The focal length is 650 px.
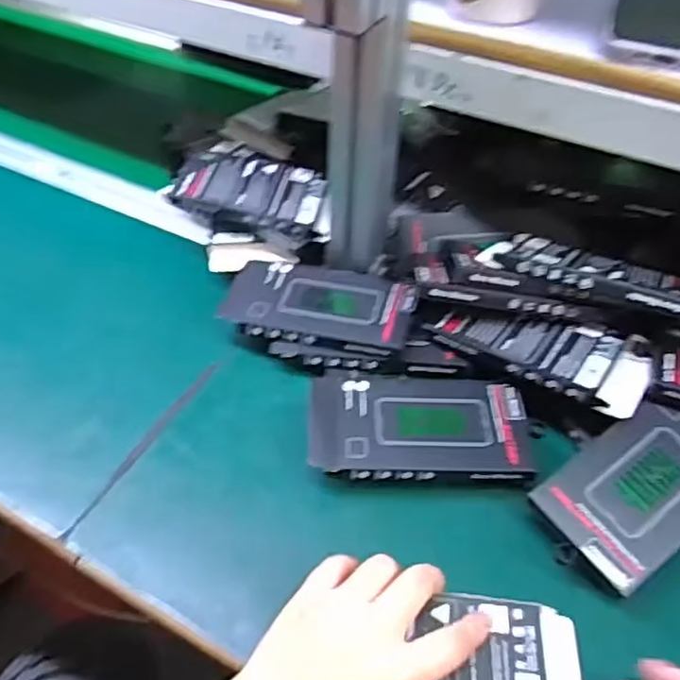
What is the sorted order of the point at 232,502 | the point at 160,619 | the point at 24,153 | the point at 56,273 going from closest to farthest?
the point at 160,619 < the point at 232,502 < the point at 56,273 < the point at 24,153

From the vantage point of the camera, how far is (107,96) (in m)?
1.456

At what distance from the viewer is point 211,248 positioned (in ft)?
1.893

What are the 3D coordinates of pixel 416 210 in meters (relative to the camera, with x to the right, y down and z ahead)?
(0.068, -0.115, 0.574)

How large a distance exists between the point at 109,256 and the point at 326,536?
0.357 meters

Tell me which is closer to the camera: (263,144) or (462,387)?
(462,387)

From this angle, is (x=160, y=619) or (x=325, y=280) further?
(x=325, y=280)

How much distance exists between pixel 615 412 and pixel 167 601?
0.313 m

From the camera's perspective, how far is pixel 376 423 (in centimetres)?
46.2

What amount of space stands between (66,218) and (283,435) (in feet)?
1.163

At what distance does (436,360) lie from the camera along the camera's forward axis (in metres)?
0.502

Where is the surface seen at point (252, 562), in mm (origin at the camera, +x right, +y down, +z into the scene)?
(-57, 143, 426)

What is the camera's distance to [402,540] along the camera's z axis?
1.434 ft

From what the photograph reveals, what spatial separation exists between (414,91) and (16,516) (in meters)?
0.404

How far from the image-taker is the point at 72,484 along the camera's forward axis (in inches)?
17.93

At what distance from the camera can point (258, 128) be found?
66.1 cm

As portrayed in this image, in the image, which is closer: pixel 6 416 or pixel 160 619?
pixel 160 619

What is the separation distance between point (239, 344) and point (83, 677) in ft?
1.075

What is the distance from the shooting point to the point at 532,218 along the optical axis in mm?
593

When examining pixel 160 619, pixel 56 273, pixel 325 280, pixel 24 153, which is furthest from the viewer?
pixel 24 153

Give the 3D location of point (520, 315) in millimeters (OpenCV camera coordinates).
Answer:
(139, -19, 506)

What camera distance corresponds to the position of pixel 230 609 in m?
0.403

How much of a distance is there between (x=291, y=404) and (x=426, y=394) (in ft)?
0.330
